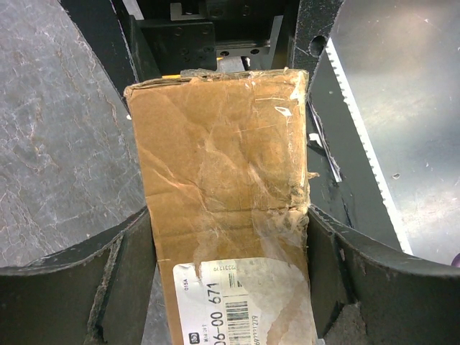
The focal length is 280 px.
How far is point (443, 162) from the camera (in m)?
0.378
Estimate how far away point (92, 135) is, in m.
0.311
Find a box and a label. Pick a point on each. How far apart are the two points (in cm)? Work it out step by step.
Box: pixel (221, 138), depth ≈ 11.6 cm
Label: pixel (231, 305), depth ≈ 13.3 cm
Offset in the image plane ≈ 7.7 cm
Depth offset = 13.3 - 11.6 = 1.7 cm
Straight-line distance = sqrt(offset in the image plane^2 + depth offset^2) = sqrt(7.7^2 + 1.7^2) = 7.9 cm
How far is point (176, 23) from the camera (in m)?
0.145
